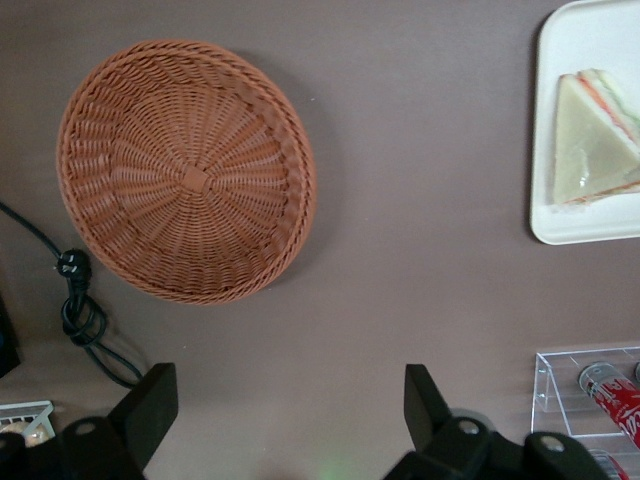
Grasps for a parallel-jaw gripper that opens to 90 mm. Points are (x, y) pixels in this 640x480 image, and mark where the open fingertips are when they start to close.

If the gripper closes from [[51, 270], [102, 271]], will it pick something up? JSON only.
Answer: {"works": true}

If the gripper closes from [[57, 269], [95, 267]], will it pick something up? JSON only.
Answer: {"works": true}

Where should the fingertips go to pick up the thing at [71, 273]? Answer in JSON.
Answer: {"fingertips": [[53, 261], [95, 277]]}

